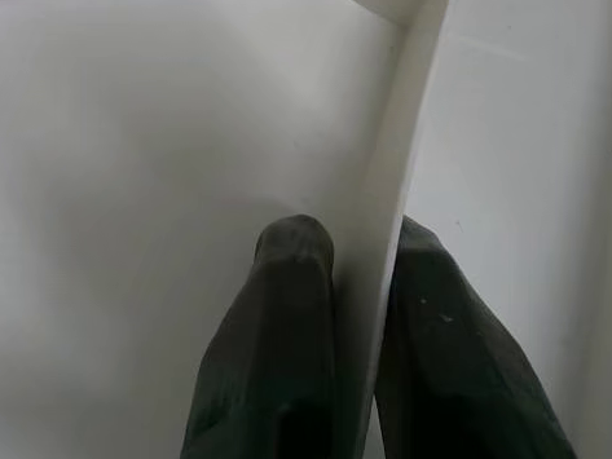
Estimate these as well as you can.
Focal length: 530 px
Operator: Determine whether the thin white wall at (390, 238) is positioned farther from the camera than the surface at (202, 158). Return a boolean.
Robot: False
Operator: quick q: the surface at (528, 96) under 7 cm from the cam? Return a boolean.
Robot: False
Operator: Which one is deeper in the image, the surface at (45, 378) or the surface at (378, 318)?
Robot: The surface at (45, 378)
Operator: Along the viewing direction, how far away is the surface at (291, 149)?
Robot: 11.9 cm
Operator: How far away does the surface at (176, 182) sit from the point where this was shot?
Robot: 11.4 cm
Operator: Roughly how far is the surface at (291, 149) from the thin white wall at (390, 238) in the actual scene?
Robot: 5.0 cm
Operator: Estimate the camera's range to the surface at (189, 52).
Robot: 12.2 cm
